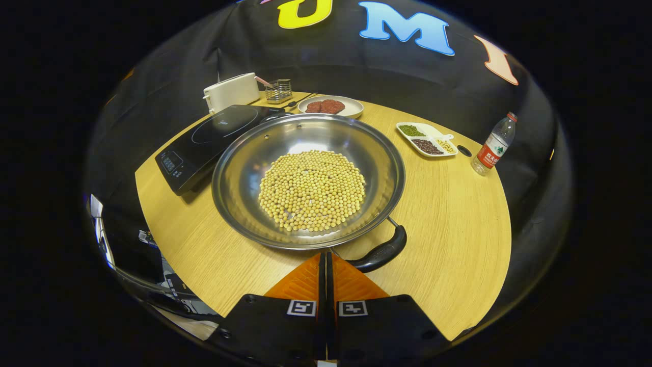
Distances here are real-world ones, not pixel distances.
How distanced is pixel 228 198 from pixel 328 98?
52.7 centimetres

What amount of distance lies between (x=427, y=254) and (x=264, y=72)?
1069mm

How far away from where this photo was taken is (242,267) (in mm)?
175

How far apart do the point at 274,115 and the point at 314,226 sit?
0.30m

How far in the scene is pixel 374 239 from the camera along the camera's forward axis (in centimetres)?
21.2

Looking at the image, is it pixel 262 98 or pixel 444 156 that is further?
pixel 262 98

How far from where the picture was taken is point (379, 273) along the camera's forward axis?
0.583 ft

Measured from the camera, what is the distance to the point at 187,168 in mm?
225

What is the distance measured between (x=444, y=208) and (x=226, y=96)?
0.74 m

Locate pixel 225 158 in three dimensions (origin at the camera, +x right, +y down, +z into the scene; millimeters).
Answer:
(-161, -52, 220)

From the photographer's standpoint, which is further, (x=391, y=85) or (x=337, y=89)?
(x=337, y=89)

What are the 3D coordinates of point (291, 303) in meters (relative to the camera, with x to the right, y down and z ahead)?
(-0.019, 0.069, 0.064)

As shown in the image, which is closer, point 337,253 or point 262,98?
point 337,253

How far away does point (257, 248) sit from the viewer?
198mm

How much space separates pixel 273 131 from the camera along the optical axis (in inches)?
11.10

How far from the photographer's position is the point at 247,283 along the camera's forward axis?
16.1cm

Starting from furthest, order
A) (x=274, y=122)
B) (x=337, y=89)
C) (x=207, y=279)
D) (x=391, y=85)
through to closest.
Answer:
(x=337, y=89), (x=391, y=85), (x=274, y=122), (x=207, y=279)

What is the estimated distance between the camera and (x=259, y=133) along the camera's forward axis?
26.8 centimetres

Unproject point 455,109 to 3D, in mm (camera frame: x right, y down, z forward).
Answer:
(478, -331, 404)

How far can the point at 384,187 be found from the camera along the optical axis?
22.0cm

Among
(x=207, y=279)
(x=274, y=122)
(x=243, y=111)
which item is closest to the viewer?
(x=207, y=279)

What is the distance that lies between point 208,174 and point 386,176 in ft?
1.07

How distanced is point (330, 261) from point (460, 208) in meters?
0.28
